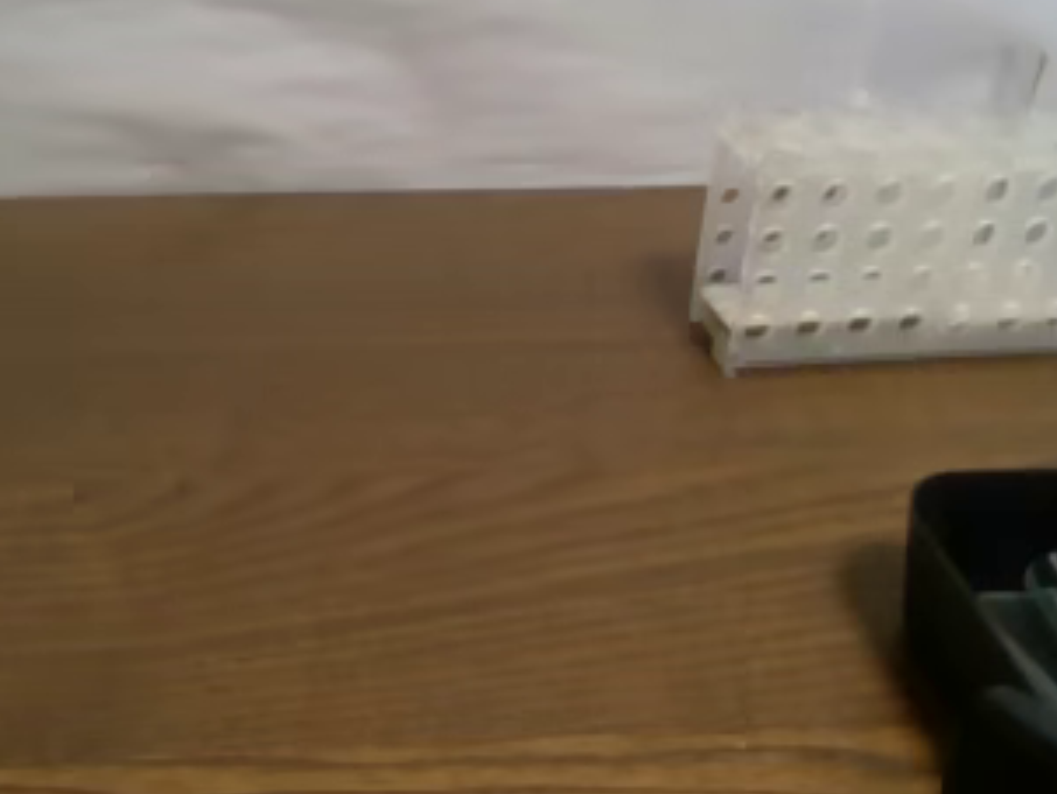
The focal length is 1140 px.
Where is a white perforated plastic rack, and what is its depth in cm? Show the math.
Location: (918, 232)
Opposite edges: (939, 118), (952, 356)
Span in pixels = √((952 - 939)² + (356 - 118)²) = 238 px
Physical span ≈ 9.8 cm
Distance from the camera = focal length × physical span / span in pixels = 1140 × 9.8 / 238 = 46.9 cm
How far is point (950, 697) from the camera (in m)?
0.31
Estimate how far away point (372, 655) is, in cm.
33.7
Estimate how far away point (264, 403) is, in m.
0.46
